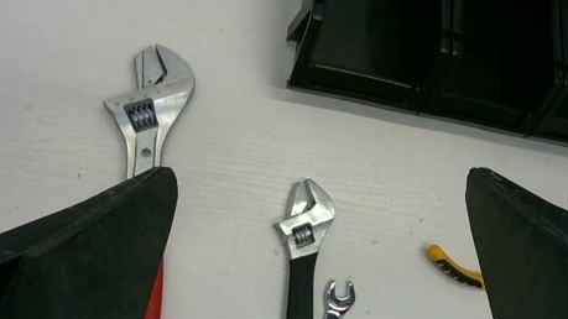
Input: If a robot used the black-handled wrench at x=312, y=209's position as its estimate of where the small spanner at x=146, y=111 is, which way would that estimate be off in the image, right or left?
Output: Right
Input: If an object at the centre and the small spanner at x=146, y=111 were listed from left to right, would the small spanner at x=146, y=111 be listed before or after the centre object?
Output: Before
